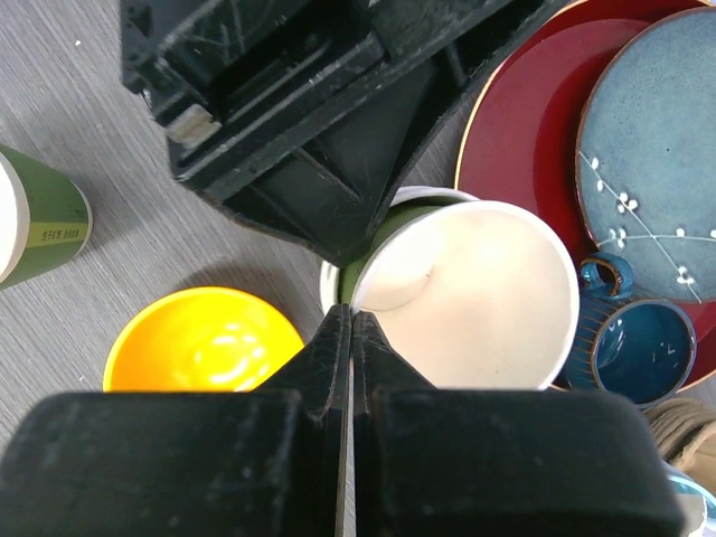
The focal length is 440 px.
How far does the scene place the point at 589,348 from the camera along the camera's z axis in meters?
0.279

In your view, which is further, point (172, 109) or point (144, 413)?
point (172, 109)

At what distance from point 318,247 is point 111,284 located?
0.199 metres

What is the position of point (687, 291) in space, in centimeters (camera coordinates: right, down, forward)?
(25.1, 1.8, 33.2)

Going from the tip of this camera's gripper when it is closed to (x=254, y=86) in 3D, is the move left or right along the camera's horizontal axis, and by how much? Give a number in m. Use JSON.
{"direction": "left", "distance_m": 0.019}

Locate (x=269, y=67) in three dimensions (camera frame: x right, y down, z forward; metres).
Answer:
(-0.019, -0.041, 0.089)

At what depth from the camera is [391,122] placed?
116 millimetres

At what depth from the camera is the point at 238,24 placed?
2.98 inches

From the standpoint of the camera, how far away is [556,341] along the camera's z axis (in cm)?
16.4

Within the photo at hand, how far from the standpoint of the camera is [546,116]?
320mm

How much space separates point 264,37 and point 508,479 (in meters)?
0.079

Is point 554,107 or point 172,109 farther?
point 554,107

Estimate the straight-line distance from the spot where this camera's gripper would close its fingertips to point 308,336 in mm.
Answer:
165

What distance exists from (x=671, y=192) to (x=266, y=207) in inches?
13.62

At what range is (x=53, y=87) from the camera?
0.863 ft

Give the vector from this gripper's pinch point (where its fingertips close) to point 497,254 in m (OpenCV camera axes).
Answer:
(0.060, -0.024, 0.031)

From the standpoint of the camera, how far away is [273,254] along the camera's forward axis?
0.298 m

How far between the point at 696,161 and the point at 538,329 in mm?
273

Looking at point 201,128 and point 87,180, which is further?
point 87,180

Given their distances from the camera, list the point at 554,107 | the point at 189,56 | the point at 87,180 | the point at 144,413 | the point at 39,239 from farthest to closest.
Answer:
the point at 554,107
the point at 87,180
the point at 39,239
the point at 189,56
the point at 144,413

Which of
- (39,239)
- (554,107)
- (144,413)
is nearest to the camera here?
(144,413)

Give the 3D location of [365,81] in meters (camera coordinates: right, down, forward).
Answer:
(0.001, -0.037, 0.085)

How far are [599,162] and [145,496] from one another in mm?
357

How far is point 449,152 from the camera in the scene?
31.4 cm

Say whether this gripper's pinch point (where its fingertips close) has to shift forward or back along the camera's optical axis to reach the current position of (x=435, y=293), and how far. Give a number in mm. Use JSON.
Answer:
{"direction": "forward", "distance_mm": 63}

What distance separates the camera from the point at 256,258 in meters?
0.296

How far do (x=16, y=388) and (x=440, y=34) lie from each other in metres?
0.326
